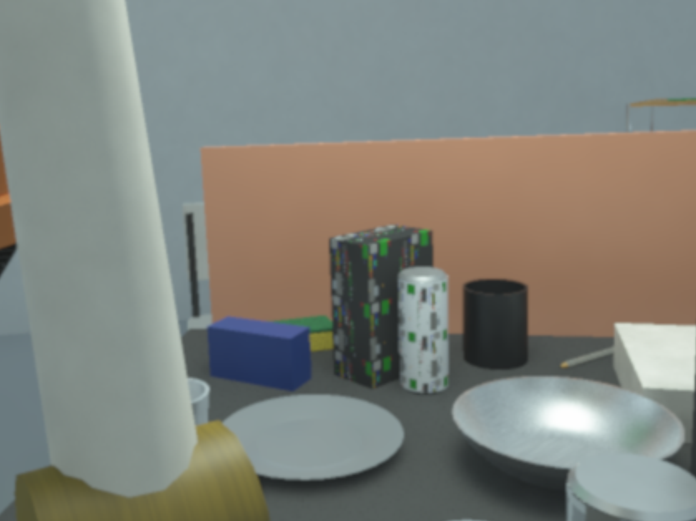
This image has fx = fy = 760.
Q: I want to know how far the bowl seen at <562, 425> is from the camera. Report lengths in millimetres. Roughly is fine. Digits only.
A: 763
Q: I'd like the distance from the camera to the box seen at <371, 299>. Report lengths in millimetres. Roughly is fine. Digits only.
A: 857
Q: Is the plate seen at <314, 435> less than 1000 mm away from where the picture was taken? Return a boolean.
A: True
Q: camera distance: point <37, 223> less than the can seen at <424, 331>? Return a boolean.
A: True
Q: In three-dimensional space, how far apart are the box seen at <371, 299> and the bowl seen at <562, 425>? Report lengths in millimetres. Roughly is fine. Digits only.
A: 231
